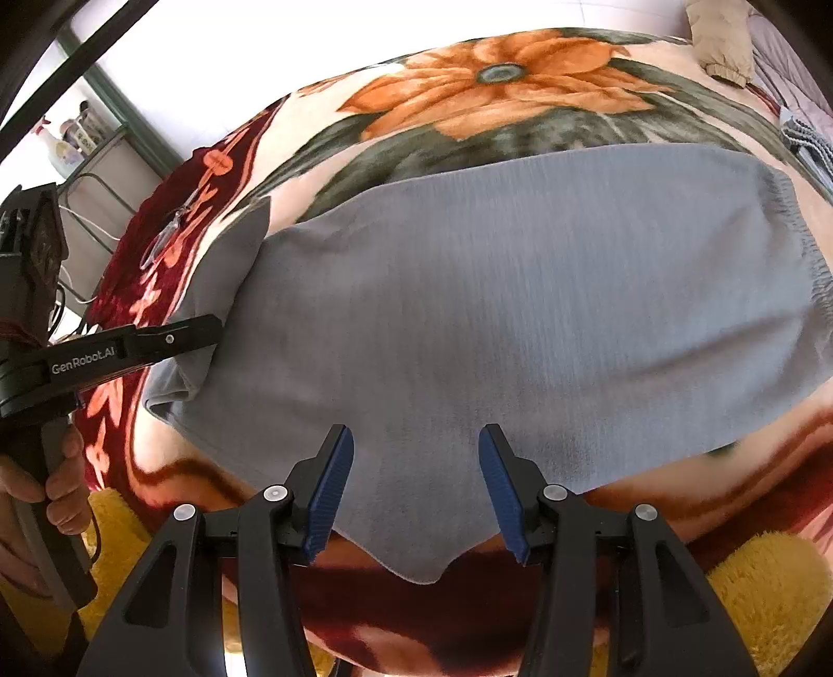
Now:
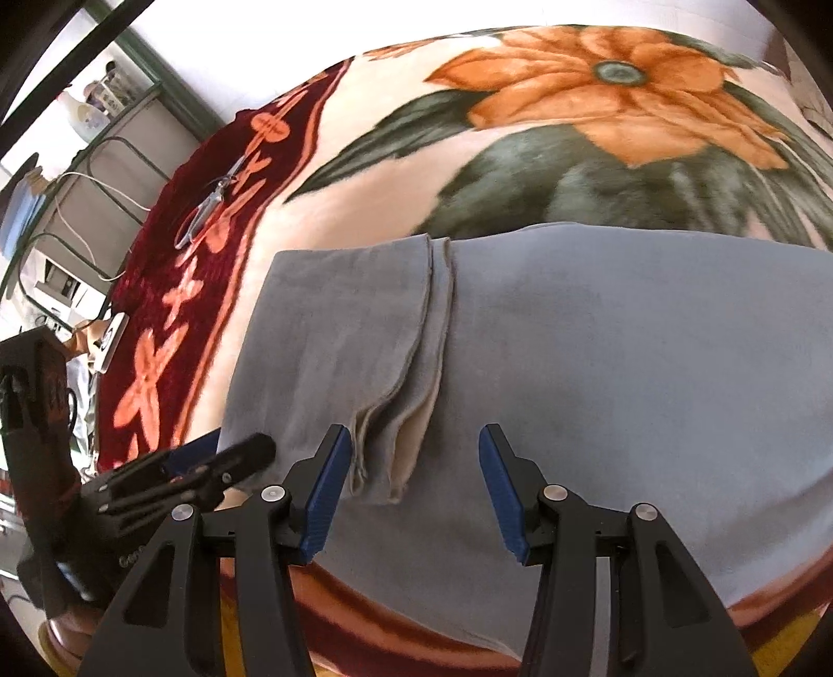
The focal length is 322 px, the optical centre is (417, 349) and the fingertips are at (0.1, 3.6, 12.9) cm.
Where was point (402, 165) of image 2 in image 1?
[301, 179]
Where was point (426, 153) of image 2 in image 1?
[318, 167]
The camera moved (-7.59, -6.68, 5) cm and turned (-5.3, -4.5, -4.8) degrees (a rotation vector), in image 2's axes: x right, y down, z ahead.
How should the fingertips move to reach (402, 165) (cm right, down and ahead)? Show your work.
Same point in image 1: (301, 179)
Lens distortion: too large to triangulate
Estimated depth ≈ 24.6 cm
Right of the camera ≈ -1.3 cm
Down from the camera ≈ -15.9 cm
From the fingertips = (right, down, depth) - fingertips = (-1.3, -15.9, 24.6) - (0.1, 3.6, 12.9) = (-1.4, -19.5, 11.7) cm
Between the fingers? no
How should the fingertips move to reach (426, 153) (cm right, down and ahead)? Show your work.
Same point in image 1: (318, 167)
Lens distortion: too large to triangulate
Estimated depth ≈ 24.3 cm
Right of the camera ≈ 0.8 cm
Down from the camera ≈ -17.0 cm
From the fingertips = (right, down, depth) - fingertips = (0.8, -17.0, 24.3) - (0.1, 3.6, 12.9) = (0.7, -20.6, 11.4) cm
Between the fingers? no
